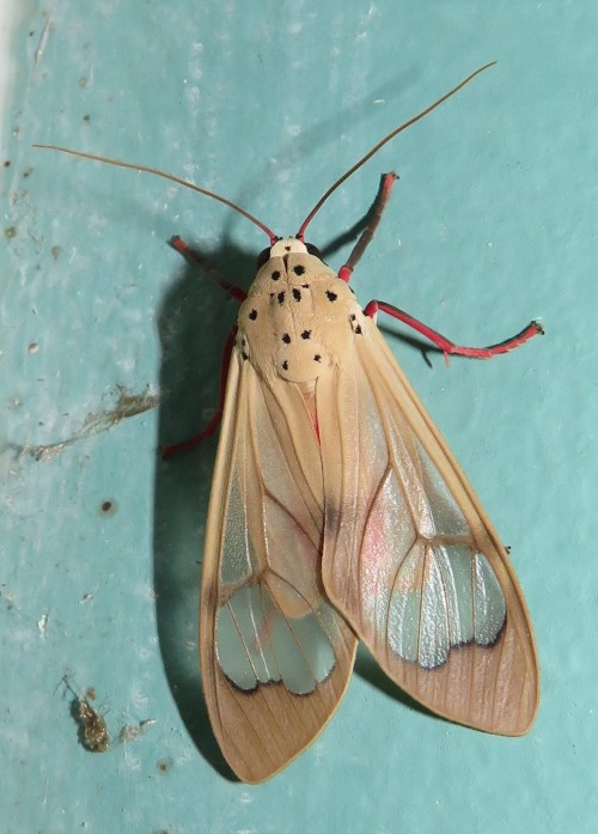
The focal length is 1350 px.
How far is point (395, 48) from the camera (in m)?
0.089
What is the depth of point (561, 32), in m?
0.085
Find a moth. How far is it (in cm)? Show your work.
Location: (345, 519)
Edge pixels: (309, 214), (321, 729)
Apparent size = sqrt((321 - 309)^2 + (729 - 214)^2) = 515 px
True size ≈ 3.1 cm
Distance from the camera = focal length * true size / apparent size = 1350 * 3.1 / 515 = 8.1 cm
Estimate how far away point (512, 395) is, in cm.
8.4
